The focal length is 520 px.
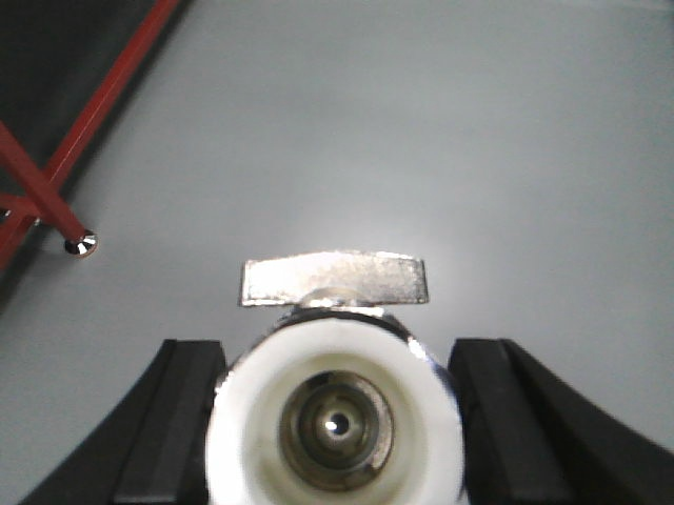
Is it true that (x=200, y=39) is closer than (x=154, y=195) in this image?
No

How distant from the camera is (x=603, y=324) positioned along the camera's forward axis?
4.060 ft

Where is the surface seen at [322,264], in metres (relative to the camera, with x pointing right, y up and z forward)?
(-0.007, -0.015, 0.270)

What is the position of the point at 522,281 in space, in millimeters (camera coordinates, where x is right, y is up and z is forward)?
(462, -115, 1297)

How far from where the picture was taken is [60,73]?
4.618ft

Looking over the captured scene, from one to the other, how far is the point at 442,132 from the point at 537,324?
63.9 cm

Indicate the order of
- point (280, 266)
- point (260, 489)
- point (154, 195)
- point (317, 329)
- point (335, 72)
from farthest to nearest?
point (335, 72)
point (154, 195)
point (280, 266)
point (317, 329)
point (260, 489)

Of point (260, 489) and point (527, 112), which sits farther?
point (527, 112)

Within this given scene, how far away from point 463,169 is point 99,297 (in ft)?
3.34

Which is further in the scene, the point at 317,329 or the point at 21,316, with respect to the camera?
the point at 21,316

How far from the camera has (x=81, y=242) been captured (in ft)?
4.27

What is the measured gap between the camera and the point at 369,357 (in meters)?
0.16

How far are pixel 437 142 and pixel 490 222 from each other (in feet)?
1.01

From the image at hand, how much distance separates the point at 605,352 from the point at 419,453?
1.25 meters

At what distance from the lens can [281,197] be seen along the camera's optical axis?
1.44 meters

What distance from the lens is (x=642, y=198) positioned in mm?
1441

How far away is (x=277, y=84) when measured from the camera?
1683mm

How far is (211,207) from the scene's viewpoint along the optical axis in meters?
1.41

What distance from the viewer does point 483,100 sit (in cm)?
164.5

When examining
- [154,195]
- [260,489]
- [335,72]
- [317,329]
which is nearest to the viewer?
[260,489]

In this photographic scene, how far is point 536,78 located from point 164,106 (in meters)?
1.19

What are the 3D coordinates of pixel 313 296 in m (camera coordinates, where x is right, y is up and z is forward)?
(-0.009, -0.023, 0.194)

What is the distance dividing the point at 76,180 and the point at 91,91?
0.43m
